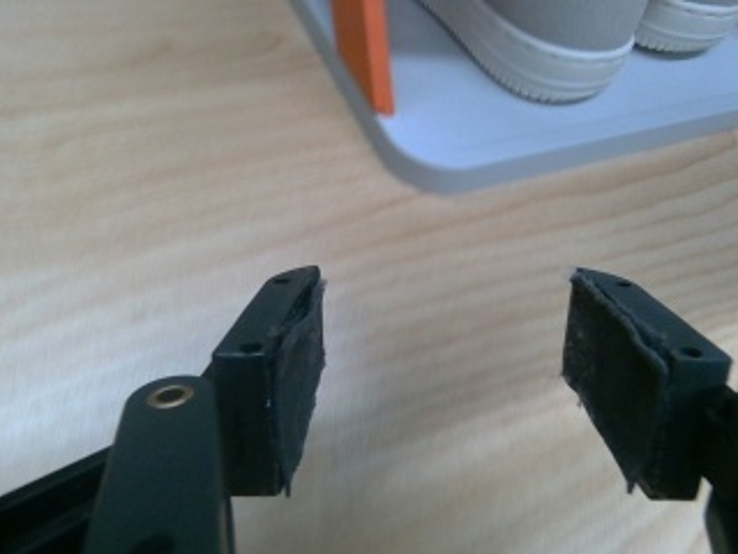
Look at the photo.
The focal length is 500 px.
<question>Which object lies further away from the lens, point (144, 146) or point (605, 155)? Use a full sentence.</question>
<answer>Of point (144, 146) and point (605, 155), the camera is farther from point (605, 155).</answer>
<question>Find the distance between point (178, 421) and the camera. Roughly is fine. Use a full sentence.</question>
<answer>Point (178, 421) lies at roughly 6 cm from the camera.</answer>
<question>distance from camera to point (591, 28)? Roughly is fine. Use a full sentence.</question>
<answer>Point (591, 28) appears at a camera distance of 17 cm.</answer>
<question>is point (153, 24) behind point (390, 375) depth-wise</question>
<answer>Yes</answer>
<question>From the camera, how far is point (79, 421)? Roughly is fine. Use a full sentence.</question>
<answer>In camera coordinates, point (79, 421) has a depth of 12 cm.</answer>
<question>Let me check the distance from point (79, 421) to point (591, 28). Roughly is fine. Use a full sentence.</question>
<answer>In the real scene, point (79, 421) and point (591, 28) are separated by 19 cm, point to point.</answer>
